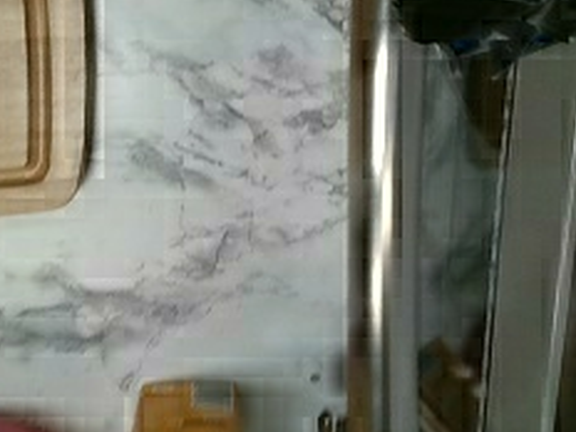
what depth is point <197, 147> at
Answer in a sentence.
Point <197, 147> sits about 39.8 cm away.
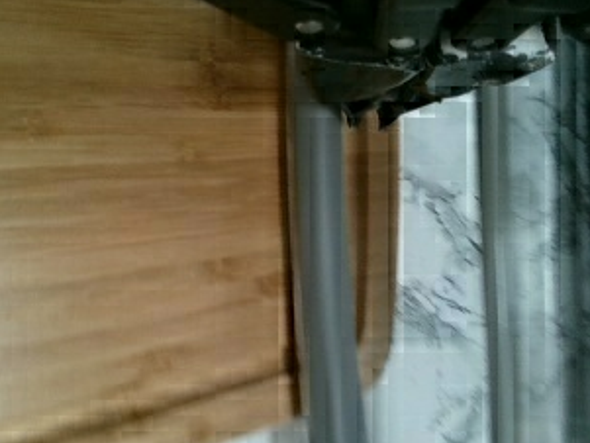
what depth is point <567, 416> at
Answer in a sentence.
Point <567, 416> sits about 31.3 cm away.
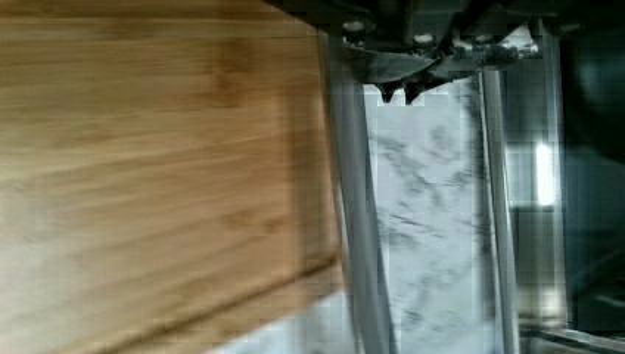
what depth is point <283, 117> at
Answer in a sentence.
Point <283, 117> sits about 20.8 cm away.
